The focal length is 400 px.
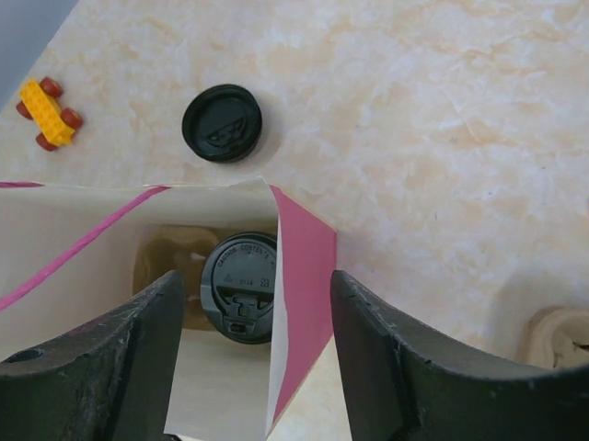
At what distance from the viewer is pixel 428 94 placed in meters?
0.441

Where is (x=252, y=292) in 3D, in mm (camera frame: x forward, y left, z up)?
(309, 33, -56)

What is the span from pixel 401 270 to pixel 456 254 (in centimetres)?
5.5

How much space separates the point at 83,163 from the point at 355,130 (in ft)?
1.175

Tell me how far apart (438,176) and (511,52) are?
6.00 inches

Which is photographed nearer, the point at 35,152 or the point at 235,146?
the point at 235,146

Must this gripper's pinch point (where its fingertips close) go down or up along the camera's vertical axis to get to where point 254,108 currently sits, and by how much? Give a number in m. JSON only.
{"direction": "up", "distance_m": 0.148}

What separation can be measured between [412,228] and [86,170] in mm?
416

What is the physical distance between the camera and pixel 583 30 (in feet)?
1.382

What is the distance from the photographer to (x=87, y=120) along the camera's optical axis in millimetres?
525

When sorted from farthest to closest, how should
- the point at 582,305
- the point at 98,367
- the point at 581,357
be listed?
the point at 582,305, the point at 581,357, the point at 98,367

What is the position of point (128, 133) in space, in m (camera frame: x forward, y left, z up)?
(0.508, 0.218, 0.114)

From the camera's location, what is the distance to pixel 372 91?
453 mm

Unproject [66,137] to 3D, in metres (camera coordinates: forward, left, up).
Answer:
(0.510, 0.304, 0.111)

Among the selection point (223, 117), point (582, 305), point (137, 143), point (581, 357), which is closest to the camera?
point (581, 357)

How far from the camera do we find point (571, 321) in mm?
319

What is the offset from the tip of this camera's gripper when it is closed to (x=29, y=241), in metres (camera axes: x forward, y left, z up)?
(0.125, 0.177, 0.007)

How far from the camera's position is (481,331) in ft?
1.291

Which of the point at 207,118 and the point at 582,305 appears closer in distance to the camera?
the point at 582,305

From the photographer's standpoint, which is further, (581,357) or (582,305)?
(582,305)

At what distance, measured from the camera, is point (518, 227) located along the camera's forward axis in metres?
0.402

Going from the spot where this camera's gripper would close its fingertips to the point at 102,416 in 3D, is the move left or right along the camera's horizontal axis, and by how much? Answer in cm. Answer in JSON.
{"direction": "left", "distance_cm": 2.1}

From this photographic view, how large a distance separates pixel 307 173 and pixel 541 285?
0.255 m

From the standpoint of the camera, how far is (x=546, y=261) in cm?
39.3

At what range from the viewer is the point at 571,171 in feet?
1.318

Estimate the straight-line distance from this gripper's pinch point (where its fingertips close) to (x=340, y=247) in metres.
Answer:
0.291

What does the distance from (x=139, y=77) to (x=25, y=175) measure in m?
0.214
